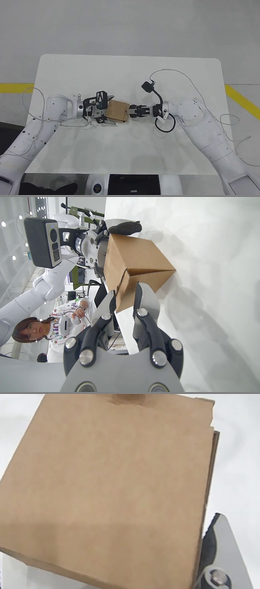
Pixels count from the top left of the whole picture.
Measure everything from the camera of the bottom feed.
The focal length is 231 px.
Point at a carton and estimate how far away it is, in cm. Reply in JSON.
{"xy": [109, 487], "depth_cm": 9.1}
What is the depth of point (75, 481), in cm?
9.2
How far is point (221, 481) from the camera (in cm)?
18.6
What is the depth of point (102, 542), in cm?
8.2
